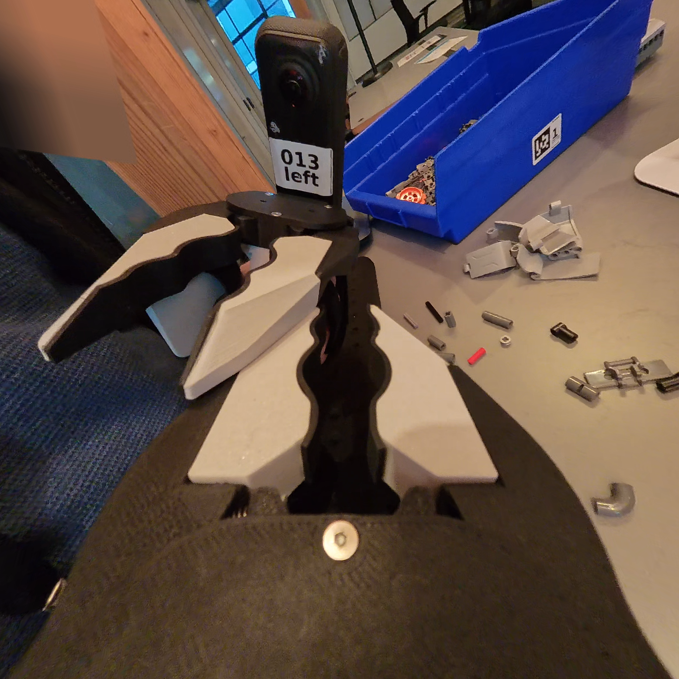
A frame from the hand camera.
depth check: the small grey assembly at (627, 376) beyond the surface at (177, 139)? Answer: No
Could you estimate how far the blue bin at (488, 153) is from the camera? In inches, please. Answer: About 10.8 in from the camera.
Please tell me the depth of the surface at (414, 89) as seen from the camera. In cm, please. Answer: 41.2 cm from the camera.
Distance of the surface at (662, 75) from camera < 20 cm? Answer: No
